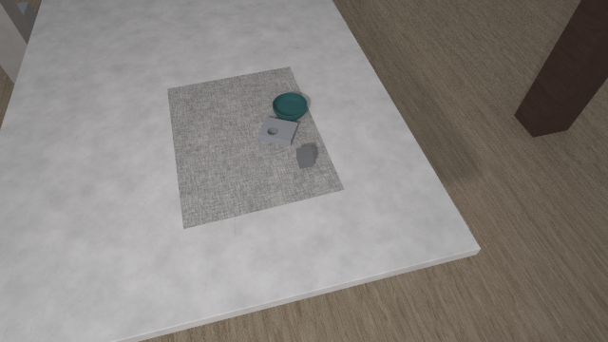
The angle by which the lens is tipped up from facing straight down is 38°.
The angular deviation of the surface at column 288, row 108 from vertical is 90°.
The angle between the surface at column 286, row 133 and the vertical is 90°.
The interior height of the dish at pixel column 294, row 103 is 0.8 inches.
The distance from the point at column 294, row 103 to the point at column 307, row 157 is 8.3 inches.
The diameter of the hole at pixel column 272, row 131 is 1.0 inches.
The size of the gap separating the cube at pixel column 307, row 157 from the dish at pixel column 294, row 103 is 4.3 inches.
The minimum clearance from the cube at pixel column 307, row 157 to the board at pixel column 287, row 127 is 1.5 inches.
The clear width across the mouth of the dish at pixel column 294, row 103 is 3.3 inches.
